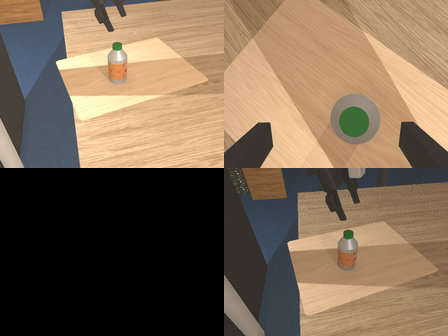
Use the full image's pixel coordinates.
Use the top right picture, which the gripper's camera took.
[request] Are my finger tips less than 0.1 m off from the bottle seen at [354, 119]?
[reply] Yes
